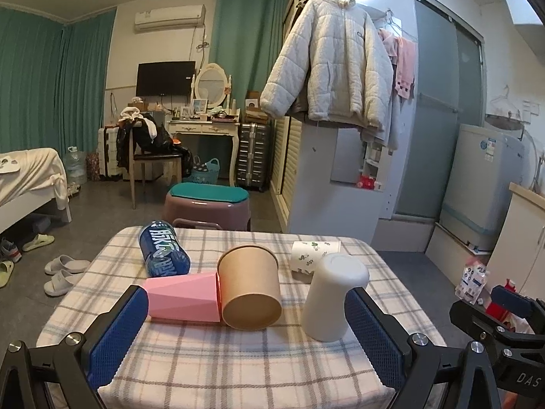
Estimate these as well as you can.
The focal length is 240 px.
Vertically in the image, from the brown paper cup to the plaid cloth at (192,378): up or down? -> down
Is the brown paper cup too broad to fit between fingers with a 3 centimeters opening? Return a boolean. -> True
